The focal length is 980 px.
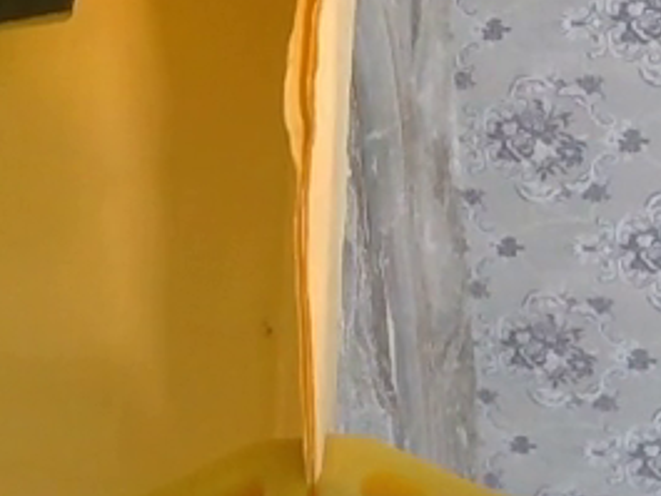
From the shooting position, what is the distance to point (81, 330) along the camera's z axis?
0.438 ft

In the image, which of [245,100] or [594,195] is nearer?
[245,100]

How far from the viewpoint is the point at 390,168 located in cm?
40.6

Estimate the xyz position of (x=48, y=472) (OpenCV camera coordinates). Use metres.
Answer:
(-0.038, 0.030, 0.134)

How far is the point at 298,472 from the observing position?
0.283 feet

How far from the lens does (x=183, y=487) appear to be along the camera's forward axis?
84 mm

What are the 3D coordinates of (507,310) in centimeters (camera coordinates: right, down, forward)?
(9.5, 3.2, 53.7)

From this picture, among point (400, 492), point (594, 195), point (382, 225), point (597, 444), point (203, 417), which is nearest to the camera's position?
point (400, 492)

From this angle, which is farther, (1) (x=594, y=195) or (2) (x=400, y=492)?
(1) (x=594, y=195)

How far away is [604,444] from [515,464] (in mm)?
53

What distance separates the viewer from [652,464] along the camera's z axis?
1.756 feet

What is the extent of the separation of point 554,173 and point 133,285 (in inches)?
15.57

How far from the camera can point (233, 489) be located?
0.084 metres

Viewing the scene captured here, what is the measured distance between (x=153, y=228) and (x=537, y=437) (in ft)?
1.502

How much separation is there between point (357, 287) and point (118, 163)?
252 millimetres

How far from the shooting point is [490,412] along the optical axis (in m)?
0.562

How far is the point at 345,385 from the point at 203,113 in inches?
9.95

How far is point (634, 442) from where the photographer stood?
534mm

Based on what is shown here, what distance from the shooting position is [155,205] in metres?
0.132

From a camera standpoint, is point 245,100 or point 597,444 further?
point 597,444

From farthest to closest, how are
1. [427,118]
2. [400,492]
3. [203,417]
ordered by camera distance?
[427,118], [203,417], [400,492]

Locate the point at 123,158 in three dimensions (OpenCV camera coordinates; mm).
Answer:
(-28, -12, 132)

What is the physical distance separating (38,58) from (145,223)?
2.8 centimetres
